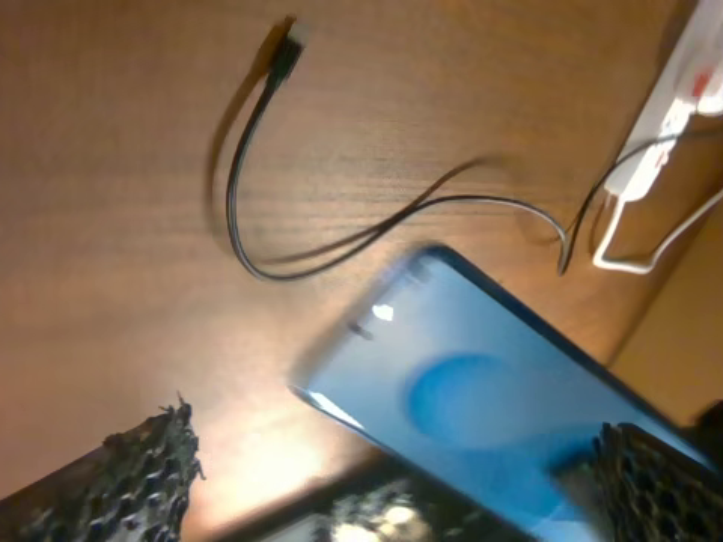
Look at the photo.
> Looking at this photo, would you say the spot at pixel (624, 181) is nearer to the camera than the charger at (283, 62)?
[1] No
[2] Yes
[1]
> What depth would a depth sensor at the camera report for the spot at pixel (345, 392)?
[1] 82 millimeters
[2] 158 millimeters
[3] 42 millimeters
[2]
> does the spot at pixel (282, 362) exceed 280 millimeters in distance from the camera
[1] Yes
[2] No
[1]
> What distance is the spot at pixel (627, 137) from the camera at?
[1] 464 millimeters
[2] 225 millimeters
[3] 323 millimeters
[1]
